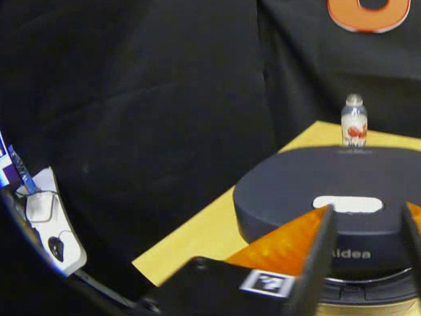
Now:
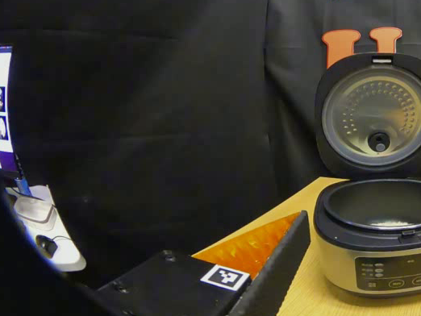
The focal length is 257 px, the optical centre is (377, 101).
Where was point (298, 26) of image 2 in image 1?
out of view
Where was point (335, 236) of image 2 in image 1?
hidden
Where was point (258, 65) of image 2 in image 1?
[251, 1]
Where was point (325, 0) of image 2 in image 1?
out of view
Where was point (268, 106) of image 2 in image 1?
[264, 44]
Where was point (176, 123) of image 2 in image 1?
[161, 80]
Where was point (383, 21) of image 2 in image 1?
out of view
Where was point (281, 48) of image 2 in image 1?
out of view
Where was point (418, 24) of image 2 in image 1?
out of view
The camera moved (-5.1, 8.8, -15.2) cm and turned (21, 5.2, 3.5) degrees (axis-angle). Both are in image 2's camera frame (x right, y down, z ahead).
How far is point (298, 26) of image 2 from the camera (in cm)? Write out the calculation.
Match in image 1: out of view, so can't triangulate
Estimated depth ≈ 103.7 cm
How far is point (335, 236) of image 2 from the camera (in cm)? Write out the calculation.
Match in image 1: hidden, so can't triangulate
Estimated depth ≈ 26.3 cm
